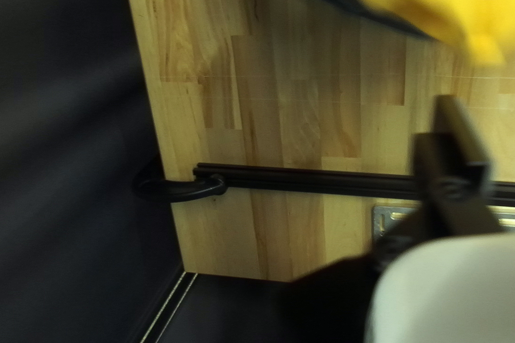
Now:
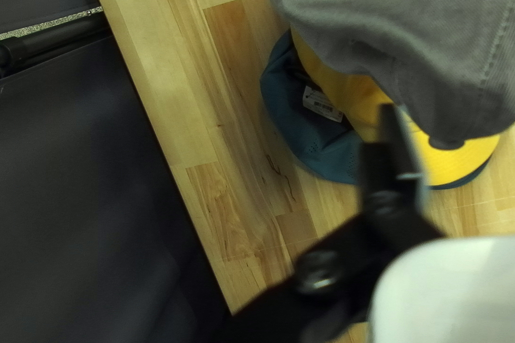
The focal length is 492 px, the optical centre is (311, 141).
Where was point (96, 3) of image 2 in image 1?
out of view
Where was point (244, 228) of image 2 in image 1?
[191, 43]
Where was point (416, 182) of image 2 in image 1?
on the gripper
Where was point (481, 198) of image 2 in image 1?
[484, 71]
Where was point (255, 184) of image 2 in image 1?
out of view
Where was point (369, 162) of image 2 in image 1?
on the gripper
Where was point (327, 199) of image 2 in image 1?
[296, 28]
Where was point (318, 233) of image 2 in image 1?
[277, 71]
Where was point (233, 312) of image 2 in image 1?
[162, 147]
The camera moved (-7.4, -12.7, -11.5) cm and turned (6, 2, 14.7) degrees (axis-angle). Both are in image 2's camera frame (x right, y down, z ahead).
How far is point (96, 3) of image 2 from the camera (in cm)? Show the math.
In image 1: out of view, so can't triangulate
Depth ≈ 55.7 cm
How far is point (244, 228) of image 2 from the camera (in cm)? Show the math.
In image 1: (191, 43)
Lens distortion: small
With the camera's turn undone = (191, 43) rotated by (-6, -2, -14.7) degrees = (160, 130)
Disparity in y = 130 - 228 = -98 px
Pixels from centre = 130 - 141 = -11 px
Depth = (focal length * move down - pixels from centre * move ahead) / disparity = (492 * (-12.7) - (-11) * (-11.5)) / (-98) = (-6248.4 - 126.5) / (-98) = -6374.9 / (-98) = 65.0 cm
